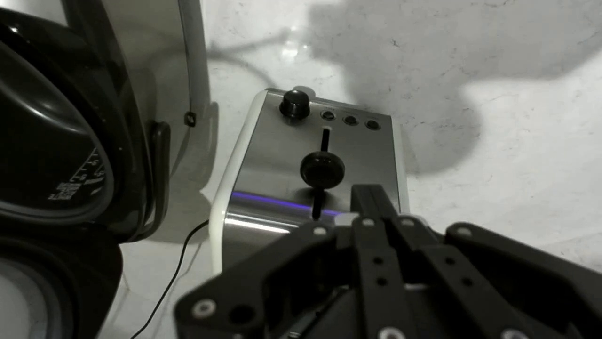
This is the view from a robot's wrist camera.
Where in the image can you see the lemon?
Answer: I don't see the lemon anywhere in the frame.
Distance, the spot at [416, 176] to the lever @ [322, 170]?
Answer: They're about 9.5 inches apart.
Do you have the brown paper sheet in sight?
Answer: no
